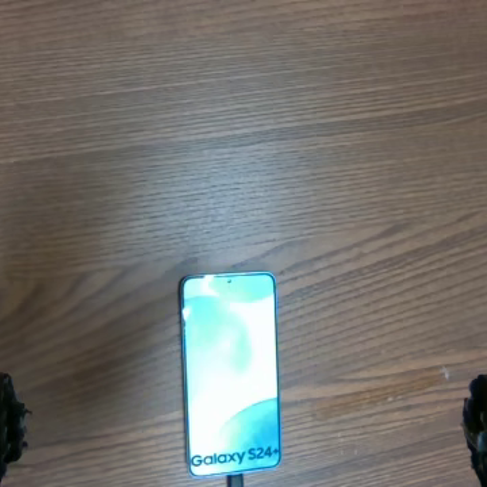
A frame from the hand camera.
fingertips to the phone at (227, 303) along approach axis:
22 centimetres
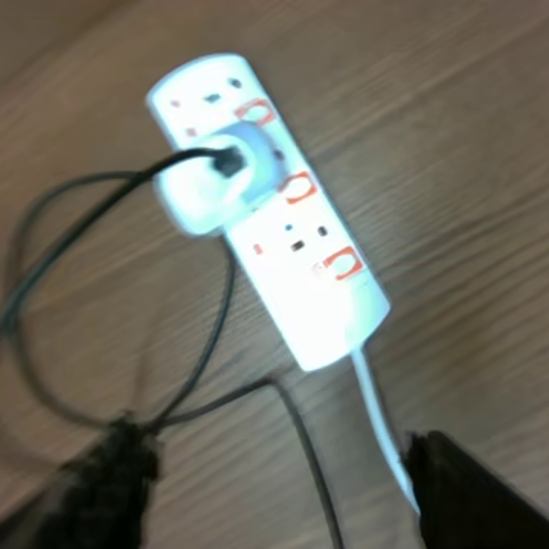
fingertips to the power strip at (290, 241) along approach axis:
21 centimetres
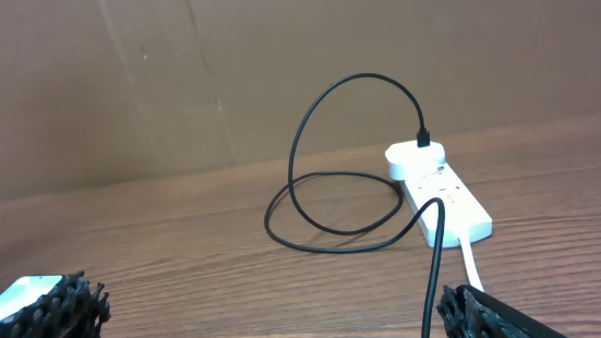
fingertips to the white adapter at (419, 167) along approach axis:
32 centimetres
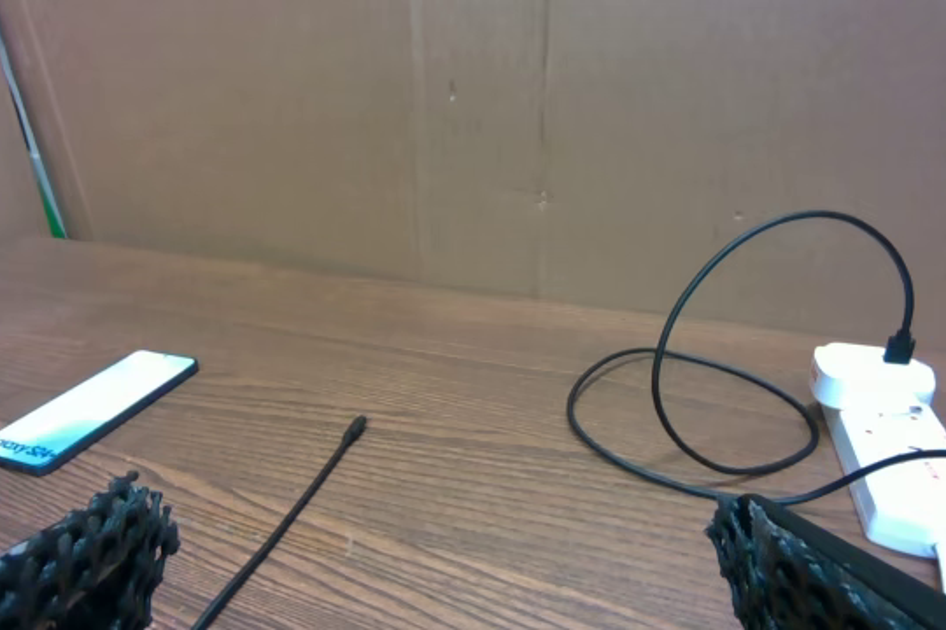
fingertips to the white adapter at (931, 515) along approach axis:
16 centimetres
